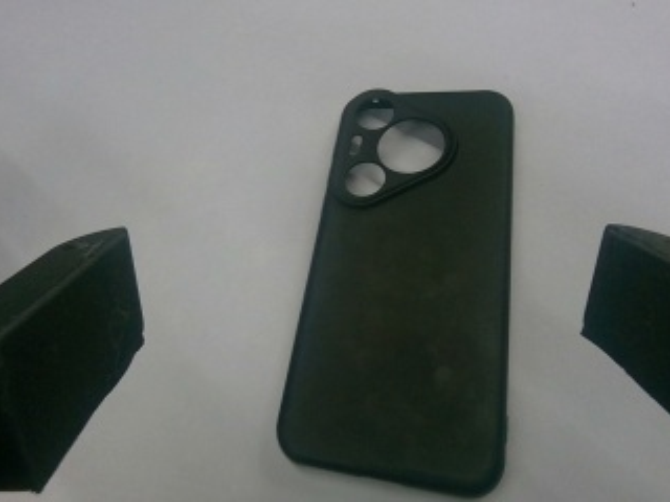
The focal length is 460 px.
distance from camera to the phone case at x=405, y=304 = 0.170 meters
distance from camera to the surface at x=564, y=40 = 0.218 meters
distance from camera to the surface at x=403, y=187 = 0.189 meters
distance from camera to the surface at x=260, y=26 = 0.276 meters
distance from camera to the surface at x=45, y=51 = 0.320 meters
